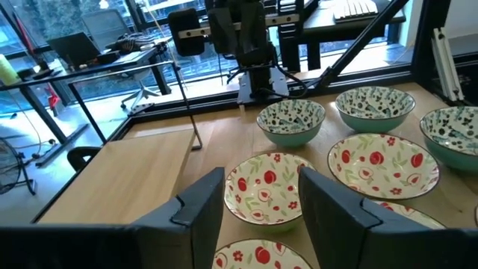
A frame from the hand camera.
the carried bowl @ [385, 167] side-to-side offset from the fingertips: 0.19 meters right
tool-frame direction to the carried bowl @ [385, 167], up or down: down
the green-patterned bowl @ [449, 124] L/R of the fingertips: right
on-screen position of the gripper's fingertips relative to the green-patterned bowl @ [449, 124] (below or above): below
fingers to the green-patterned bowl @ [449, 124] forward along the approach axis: 0.24 meters
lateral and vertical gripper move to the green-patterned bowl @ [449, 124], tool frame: 0.30 meters right, 0.05 meters down
